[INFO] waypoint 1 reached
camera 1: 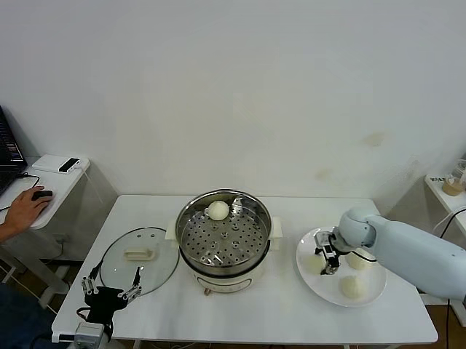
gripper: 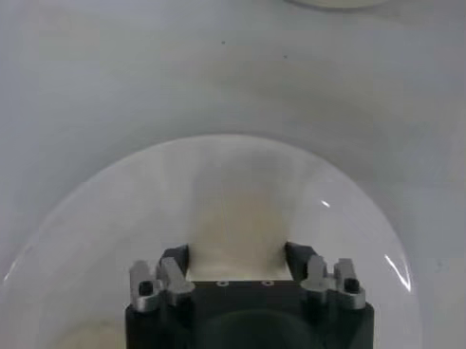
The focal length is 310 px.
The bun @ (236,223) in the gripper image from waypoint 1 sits 244 mm from the camera.
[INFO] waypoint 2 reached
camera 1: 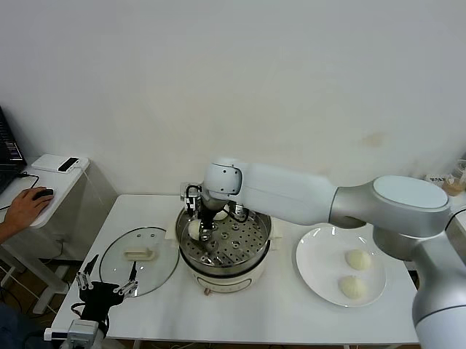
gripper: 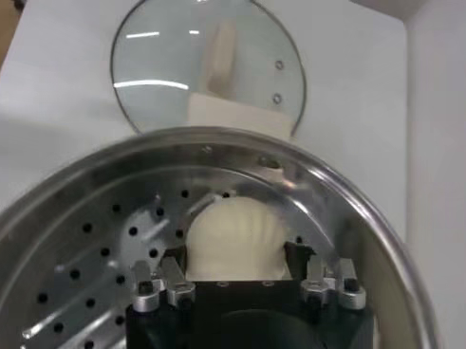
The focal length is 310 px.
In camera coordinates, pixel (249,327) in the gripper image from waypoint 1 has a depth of 127 mm.
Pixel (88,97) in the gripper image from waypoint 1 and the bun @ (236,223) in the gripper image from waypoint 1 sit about 141 mm from each other.
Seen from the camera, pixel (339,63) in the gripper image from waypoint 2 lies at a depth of 521 mm.
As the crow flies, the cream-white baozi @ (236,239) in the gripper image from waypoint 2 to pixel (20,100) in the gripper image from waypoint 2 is 341 mm.
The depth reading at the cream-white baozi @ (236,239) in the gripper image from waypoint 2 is 227 mm.
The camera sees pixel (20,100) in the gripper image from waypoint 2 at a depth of 383 mm.
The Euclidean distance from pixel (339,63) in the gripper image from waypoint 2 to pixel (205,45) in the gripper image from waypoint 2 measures 222 mm.
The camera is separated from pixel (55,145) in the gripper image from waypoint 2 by 381 mm.
